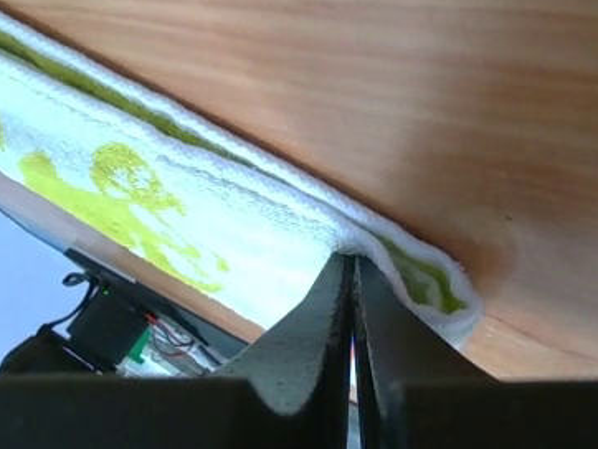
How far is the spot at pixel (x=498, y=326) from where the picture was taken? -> 0.144m.
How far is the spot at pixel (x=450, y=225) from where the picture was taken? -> 0.114m.
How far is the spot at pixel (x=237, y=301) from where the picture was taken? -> 0.250m.
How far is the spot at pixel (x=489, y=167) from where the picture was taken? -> 0.089m.
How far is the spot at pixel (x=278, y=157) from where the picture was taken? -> 0.135m.
